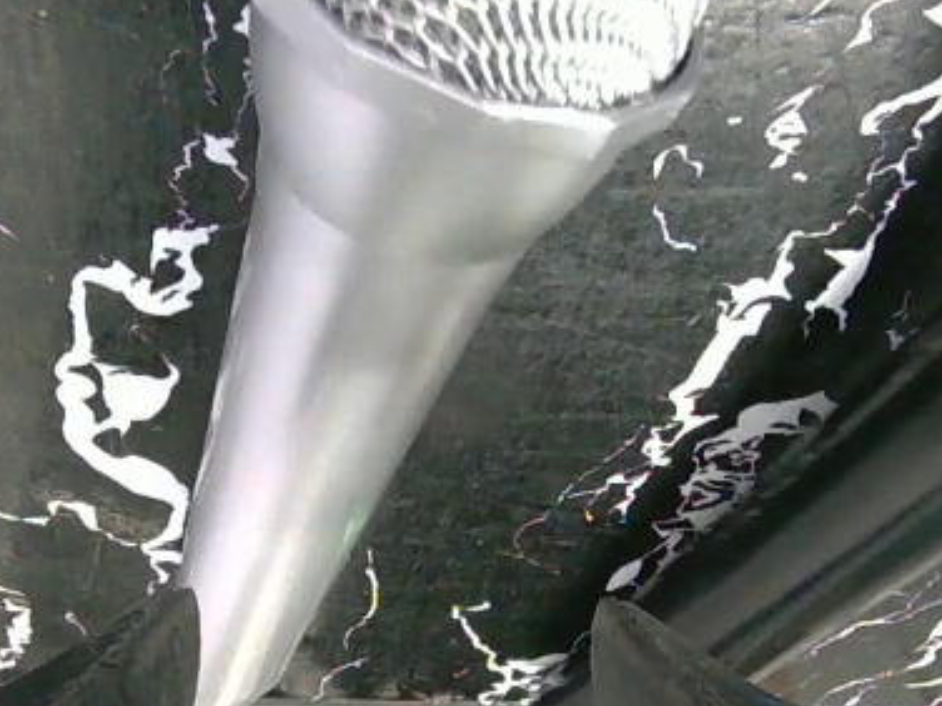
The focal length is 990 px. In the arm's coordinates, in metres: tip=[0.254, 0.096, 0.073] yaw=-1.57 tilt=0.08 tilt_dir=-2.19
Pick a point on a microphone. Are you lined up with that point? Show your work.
Microphone: at (464, 53)
Where the gripper would land: (382, 463)
Error right in the image ≈ 0.008 m
Error up in the image ≈ 0.079 m
Image right, in the arm's axes = (cos(yaw), sin(yaw)) = (cos(-1.57), sin(-1.57)) = (0.001, -1.000)
Image up, in the arm's axes = (-sin(yaw), cos(yaw)) = (1.000, 0.001)
Move = error right * image right + error up * image up = 0.008 * (0.001, -1.000) + 0.079 * (1.000, 0.001) = (0.079, -0.008) m
Target = tip + move = (0.254, 0.096) + (0.079, -0.008) = (0.333, 0.088) m
Distance to move = sqrt(0.079^2 + (-0.008)^2) = 0.079 m
Lined up (within 0.02 m)? 0.079 >= 0.02, so no
